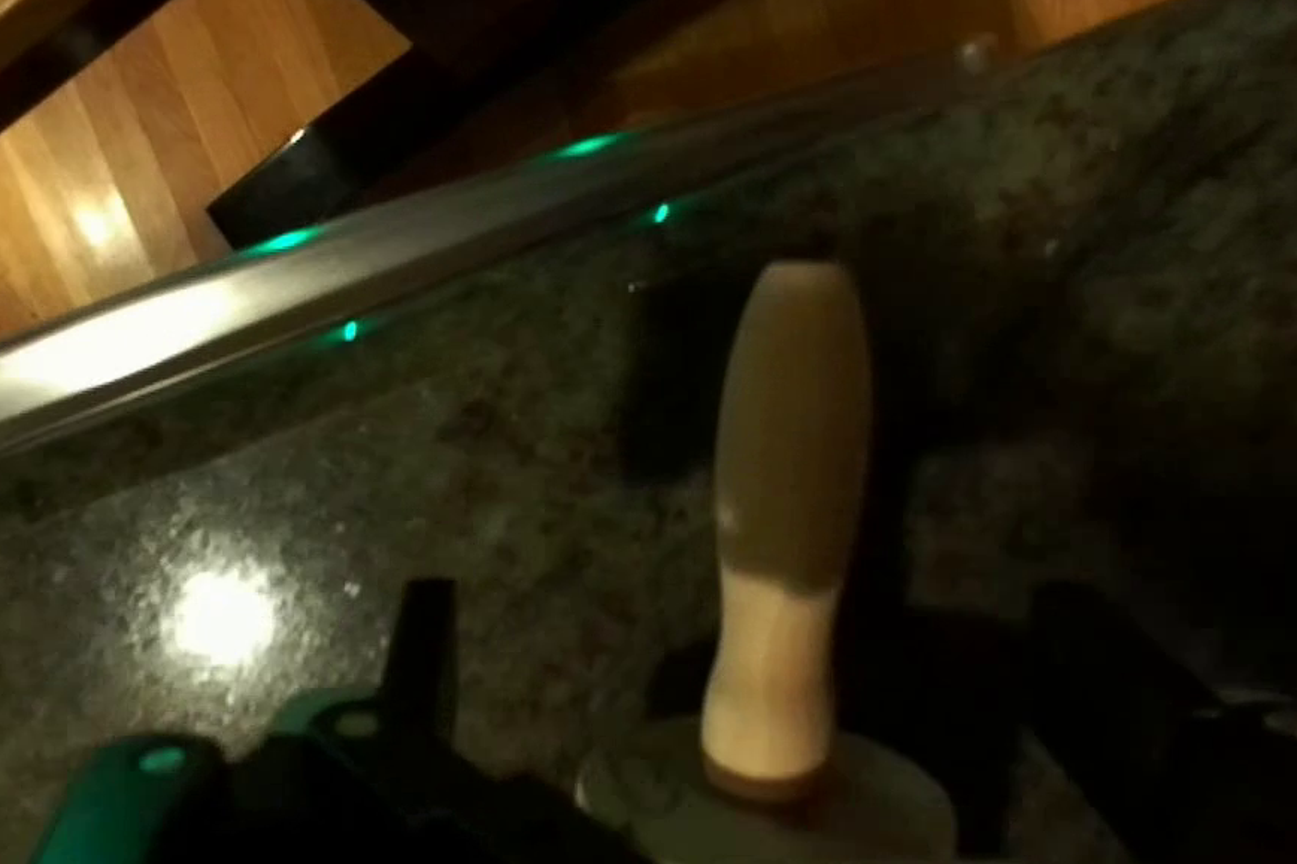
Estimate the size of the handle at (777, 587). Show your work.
True size: about 8.6 cm
Edge pixels: (756, 798), (810, 264)
Size in the image = sqrt((810 - 756)^2 + (798 - 264)^2) = 537 px
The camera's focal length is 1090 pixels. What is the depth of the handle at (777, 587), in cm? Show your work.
Depth = focal length * true size / size in the image = 1090 * 8.6 / 537 = 17.5 cm
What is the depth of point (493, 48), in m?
0.851
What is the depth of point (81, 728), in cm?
23.5
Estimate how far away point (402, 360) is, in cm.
21.0
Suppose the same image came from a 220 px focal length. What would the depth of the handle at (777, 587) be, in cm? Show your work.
Depth = focal length * true size / size in the image = 220 * 8.6 / 537 = 3.5 cm
